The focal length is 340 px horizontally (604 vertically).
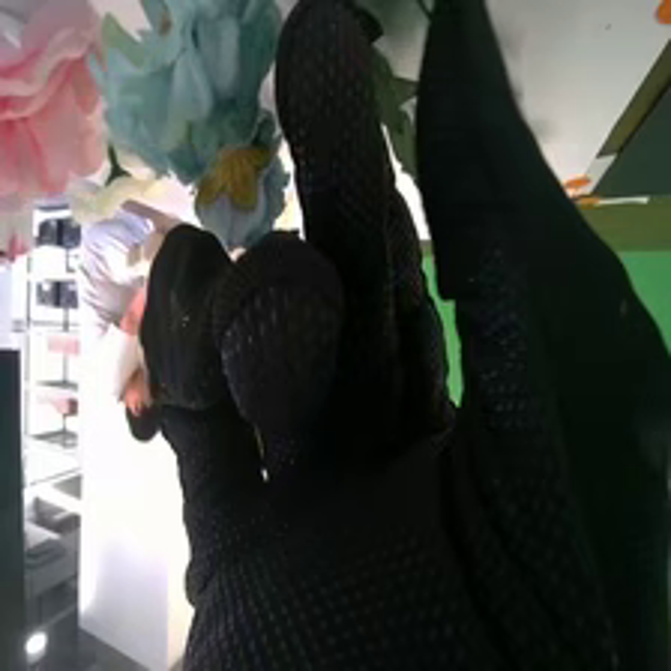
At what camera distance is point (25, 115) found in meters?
0.100

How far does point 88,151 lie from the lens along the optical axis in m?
0.115

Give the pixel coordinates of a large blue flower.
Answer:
(187, 76)

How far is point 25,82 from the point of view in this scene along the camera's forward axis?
0.312 feet

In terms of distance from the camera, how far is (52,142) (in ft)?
0.352

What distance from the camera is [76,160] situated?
113mm

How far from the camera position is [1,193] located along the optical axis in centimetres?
10.3

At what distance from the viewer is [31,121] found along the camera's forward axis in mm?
103

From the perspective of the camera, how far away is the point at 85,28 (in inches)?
4.02

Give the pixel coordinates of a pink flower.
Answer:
(46, 97)
